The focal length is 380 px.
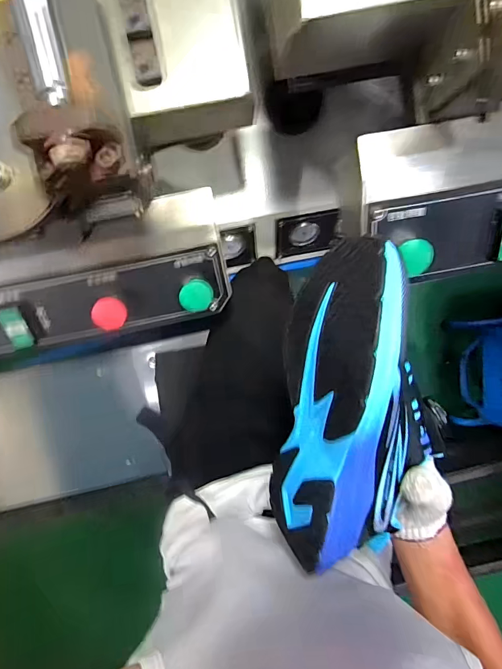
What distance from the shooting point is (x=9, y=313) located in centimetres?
46.4

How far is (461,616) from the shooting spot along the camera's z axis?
38.0cm

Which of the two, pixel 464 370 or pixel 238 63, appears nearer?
pixel 238 63

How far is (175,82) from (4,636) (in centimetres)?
83.2

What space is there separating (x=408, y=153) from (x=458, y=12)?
0.106 meters

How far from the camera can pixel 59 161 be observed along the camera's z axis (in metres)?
0.272

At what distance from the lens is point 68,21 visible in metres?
0.305

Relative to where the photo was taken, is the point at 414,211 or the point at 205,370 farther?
the point at 205,370

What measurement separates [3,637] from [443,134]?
925mm

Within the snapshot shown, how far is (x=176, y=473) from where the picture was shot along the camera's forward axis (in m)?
0.602

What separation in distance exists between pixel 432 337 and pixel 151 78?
52.36 inches

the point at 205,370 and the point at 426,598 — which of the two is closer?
the point at 426,598

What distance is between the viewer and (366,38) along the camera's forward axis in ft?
0.952

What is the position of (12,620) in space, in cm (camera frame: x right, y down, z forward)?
(-39.2, 47.1, 61.7)

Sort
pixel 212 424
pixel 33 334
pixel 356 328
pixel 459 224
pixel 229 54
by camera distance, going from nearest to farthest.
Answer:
pixel 356 328 < pixel 229 54 < pixel 459 224 < pixel 33 334 < pixel 212 424

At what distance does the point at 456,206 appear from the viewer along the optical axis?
1.245ft

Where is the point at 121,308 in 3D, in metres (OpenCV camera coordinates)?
(-0.160, -0.032, 0.465)

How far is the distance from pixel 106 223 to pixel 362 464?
37.7cm

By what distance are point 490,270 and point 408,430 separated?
1.482m

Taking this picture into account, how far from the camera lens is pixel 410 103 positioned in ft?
1.145

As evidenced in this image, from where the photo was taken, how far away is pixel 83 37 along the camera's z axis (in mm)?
308

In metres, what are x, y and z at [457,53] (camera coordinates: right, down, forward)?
(0.153, -0.209, 0.278)

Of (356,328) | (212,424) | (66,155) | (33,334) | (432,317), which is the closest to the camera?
(356,328)
